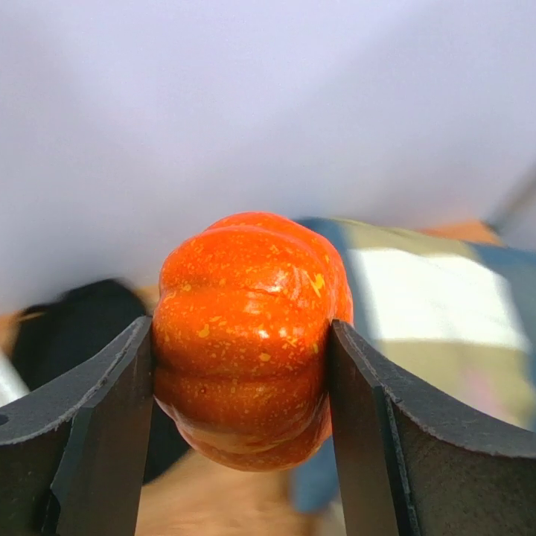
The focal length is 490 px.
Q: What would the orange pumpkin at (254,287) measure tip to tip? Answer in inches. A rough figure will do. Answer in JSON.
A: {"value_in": 3}
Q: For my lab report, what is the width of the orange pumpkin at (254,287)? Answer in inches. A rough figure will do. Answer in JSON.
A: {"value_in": 2}
